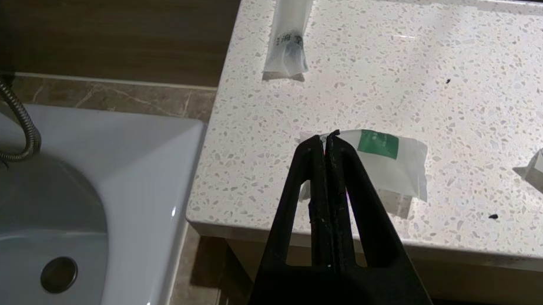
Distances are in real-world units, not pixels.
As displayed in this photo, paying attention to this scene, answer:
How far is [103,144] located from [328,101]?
1.305ft

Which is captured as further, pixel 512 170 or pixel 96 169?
pixel 96 169

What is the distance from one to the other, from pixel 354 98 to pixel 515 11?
0.185 metres

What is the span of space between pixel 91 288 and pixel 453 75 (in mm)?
872

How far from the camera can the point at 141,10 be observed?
51.6cm

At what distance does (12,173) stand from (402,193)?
706mm

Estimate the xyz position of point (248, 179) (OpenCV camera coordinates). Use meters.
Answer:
(-0.016, 0.020, 0.276)

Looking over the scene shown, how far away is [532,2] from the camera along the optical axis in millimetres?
346

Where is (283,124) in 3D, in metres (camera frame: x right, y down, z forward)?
(0.009, -0.022, 0.297)

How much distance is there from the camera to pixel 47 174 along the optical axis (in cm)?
65.1

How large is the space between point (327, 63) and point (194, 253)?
312mm

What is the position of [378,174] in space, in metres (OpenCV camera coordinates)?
(0.069, 0.014, 0.241)

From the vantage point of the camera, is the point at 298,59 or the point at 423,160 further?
the point at 298,59

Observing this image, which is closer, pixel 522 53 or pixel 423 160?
pixel 423 160

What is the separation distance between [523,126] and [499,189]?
62 millimetres

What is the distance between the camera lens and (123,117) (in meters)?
0.596

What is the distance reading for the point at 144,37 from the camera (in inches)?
22.22

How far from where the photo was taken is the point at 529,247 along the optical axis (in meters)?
0.238

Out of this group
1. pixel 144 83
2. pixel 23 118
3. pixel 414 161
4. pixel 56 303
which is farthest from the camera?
pixel 56 303

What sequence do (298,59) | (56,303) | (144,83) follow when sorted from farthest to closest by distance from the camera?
(56,303)
(144,83)
(298,59)

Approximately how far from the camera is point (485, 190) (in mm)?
259

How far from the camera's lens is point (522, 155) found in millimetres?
270

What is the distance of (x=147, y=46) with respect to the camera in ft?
1.902
